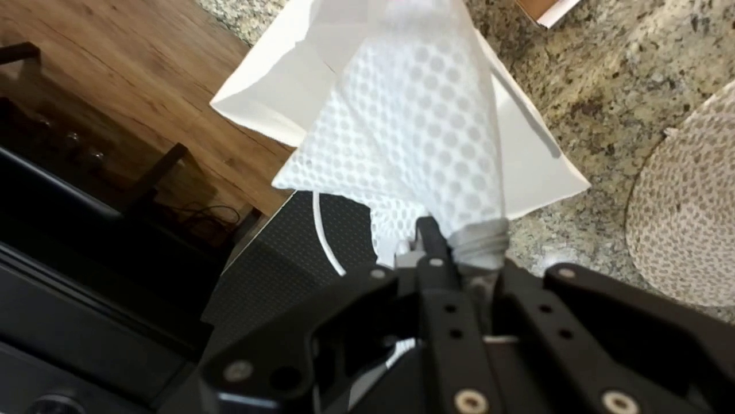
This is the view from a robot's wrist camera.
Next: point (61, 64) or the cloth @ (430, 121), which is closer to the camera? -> The cloth @ (430, 121)
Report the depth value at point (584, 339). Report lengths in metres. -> Roughly 0.088 m
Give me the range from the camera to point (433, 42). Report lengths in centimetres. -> Roughly 13.9 cm
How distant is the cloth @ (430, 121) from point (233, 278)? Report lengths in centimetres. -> Roughly 181.4 cm
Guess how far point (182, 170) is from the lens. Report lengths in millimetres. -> Roughly 1585 mm
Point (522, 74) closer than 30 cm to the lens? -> No
